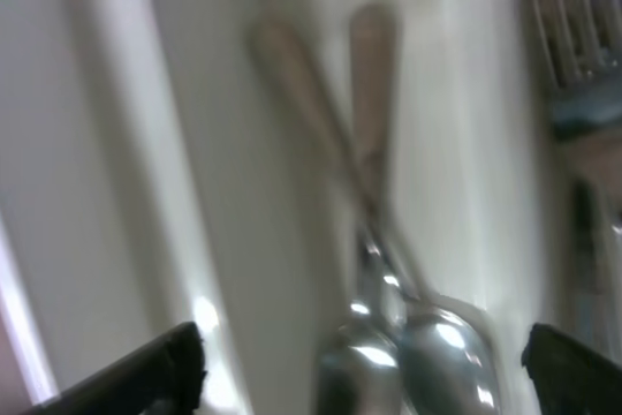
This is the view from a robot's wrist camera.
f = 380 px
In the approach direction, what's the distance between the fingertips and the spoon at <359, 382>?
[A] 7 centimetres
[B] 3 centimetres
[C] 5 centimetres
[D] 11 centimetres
C

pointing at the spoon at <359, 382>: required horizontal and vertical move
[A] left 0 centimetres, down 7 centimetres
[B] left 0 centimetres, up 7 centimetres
A

